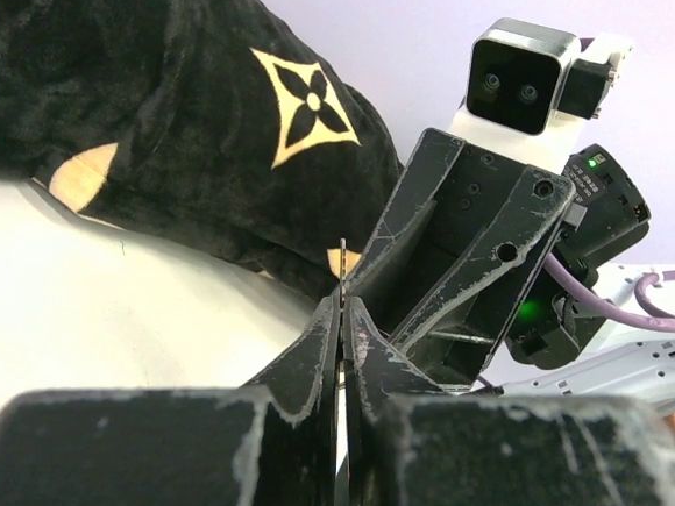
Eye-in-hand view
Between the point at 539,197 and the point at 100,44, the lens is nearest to the point at 539,197.
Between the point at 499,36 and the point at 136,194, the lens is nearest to the point at 499,36.
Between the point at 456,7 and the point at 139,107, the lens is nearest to the point at 139,107.
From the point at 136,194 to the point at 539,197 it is 332 mm.
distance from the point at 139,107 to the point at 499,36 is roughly 283 mm
